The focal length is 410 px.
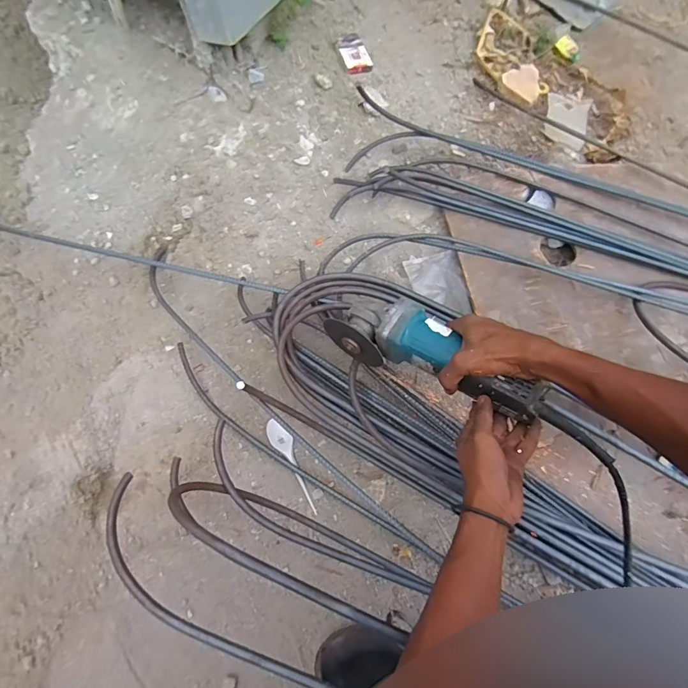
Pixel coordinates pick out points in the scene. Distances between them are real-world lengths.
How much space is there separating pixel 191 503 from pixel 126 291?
1.236 ft

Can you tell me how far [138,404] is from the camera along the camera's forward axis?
2.158 ft

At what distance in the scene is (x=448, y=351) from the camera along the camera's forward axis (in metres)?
0.479

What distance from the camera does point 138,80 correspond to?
2.519 feet

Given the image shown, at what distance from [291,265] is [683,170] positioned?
796 millimetres

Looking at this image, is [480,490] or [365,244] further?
[365,244]

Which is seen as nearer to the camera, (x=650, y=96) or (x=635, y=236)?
(x=635, y=236)

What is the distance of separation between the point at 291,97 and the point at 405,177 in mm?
337

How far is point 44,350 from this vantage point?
0.703 metres

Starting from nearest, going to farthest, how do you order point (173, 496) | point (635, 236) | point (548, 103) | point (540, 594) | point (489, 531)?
1. point (489, 531)
2. point (173, 496)
3. point (540, 594)
4. point (635, 236)
5. point (548, 103)

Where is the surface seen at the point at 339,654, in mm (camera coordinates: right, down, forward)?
(-6, 375, 489)

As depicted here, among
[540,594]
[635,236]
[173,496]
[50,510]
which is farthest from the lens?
[635,236]

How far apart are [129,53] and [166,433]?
2.357 ft

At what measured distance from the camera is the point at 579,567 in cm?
47.7

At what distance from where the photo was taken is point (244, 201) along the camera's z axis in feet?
2.399

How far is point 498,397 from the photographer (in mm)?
451

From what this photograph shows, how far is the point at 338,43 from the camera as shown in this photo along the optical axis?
0.880 meters

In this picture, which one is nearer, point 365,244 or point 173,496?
point 173,496

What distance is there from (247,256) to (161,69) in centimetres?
41.0

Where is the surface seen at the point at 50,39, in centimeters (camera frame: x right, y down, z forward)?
(-58.5, -60.5, 80.6)

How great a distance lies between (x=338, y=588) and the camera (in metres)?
0.542

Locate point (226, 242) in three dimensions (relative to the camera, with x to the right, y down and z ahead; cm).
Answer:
(-20.8, -18.1, 71.9)

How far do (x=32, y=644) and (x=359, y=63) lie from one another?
1135 millimetres
